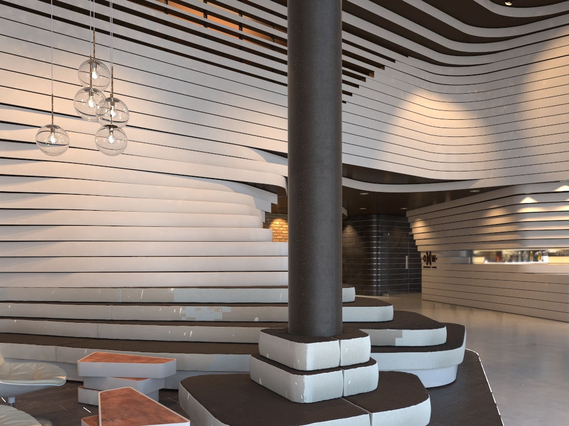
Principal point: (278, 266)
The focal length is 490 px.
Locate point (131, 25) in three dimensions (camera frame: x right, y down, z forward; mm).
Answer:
(-1837, -3004, 6104)

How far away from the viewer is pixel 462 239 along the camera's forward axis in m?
12.4

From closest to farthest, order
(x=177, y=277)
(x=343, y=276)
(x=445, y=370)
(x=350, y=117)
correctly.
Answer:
1. (x=445, y=370)
2. (x=177, y=277)
3. (x=350, y=117)
4. (x=343, y=276)

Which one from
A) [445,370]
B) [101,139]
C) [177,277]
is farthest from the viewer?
[177,277]

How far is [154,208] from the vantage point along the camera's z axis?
605 cm

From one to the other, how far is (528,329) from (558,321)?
149cm

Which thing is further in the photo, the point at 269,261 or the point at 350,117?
the point at 350,117

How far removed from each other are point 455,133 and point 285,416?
9.14 meters

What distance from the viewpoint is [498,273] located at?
37.0 ft

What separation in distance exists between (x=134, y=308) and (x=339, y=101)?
3227 millimetres

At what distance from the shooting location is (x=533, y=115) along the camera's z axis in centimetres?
957

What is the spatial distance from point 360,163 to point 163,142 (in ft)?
12.5

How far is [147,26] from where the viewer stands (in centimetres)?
618

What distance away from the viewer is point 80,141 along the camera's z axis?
18.6 ft

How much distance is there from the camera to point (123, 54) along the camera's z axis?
236 inches

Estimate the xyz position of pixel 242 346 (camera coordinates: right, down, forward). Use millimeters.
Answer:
(-352, 788, 4754)

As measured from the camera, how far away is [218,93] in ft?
22.5

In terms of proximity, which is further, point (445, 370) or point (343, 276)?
point (343, 276)

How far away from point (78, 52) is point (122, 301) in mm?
2915

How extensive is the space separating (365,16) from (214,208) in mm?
4706

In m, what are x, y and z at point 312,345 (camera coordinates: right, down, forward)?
(0.20, 0.49, 2.99)

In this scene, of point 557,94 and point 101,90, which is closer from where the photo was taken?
point 101,90
